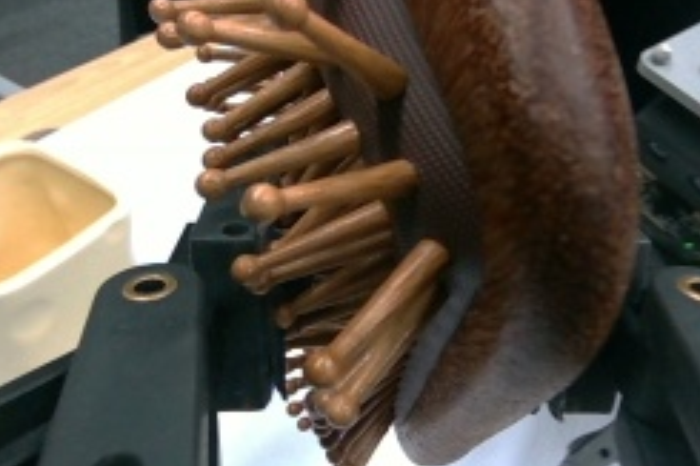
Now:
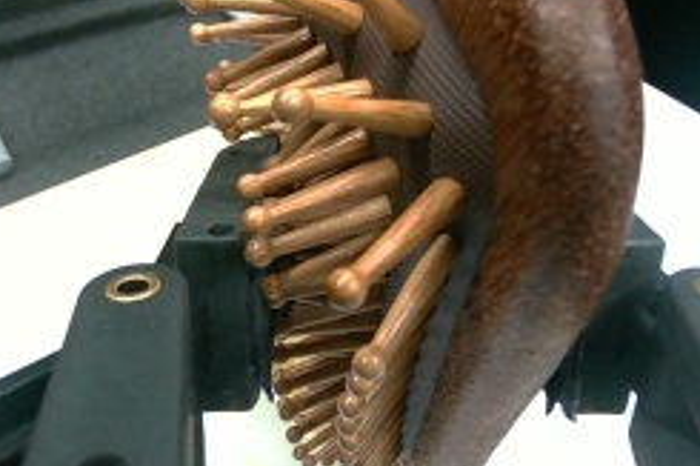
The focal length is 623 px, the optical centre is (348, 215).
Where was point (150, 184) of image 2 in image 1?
out of view
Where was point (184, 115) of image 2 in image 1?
out of view
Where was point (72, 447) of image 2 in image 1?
on the gripper
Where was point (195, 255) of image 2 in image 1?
on the gripper
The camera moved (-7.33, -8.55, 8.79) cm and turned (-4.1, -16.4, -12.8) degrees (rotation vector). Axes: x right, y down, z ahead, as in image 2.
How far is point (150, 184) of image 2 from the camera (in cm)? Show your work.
In image 1: out of view, so can't triangulate
Estimated depth: about 41.1 cm
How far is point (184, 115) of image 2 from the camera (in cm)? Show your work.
In image 1: out of view, so can't triangulate
Estimated depth: about 145.1 cm
